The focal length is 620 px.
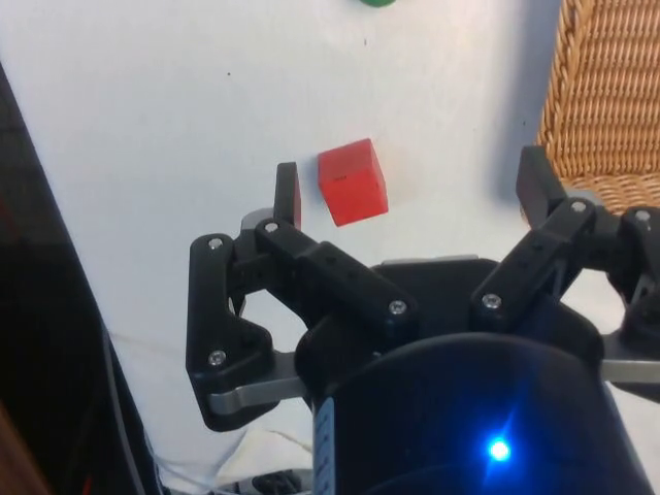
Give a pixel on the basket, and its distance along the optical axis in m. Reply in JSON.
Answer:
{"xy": [602, 113], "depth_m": 0.520}

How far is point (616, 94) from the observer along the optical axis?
20.09 inches

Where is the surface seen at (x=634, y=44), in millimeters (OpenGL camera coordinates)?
(231, 164, -484)

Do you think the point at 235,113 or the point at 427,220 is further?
the point at 427,220

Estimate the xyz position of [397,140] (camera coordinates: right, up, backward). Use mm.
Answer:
(58, 104, -553)

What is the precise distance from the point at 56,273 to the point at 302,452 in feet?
3.420

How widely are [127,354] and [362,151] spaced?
38.9cm

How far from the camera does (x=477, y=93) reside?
0.524 meters

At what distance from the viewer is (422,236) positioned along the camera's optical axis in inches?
24.49

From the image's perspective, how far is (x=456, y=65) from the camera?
0.510 metres

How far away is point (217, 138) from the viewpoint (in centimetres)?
55.3

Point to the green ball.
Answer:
[376,3]

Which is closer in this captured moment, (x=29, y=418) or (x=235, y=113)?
(x=235, y=113)

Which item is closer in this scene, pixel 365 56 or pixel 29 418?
pixel 365 56

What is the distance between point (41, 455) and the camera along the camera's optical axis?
3.906ft

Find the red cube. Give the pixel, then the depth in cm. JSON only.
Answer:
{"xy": [354, 183], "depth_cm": 52.1}

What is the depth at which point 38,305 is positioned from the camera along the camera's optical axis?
156.6 centimetres

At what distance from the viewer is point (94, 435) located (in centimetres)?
120.0

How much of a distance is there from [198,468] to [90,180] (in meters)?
0.483

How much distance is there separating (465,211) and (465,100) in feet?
0.381
